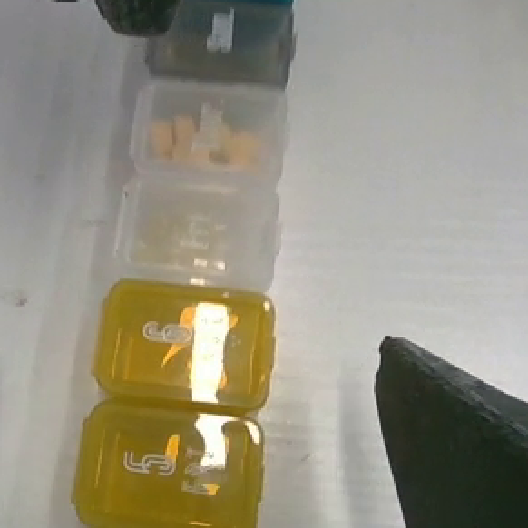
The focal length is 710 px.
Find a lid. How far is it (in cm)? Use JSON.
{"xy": [176, 343], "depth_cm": 16.6}
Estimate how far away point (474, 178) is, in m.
0.205
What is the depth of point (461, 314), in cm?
19.2
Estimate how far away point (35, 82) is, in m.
0.219
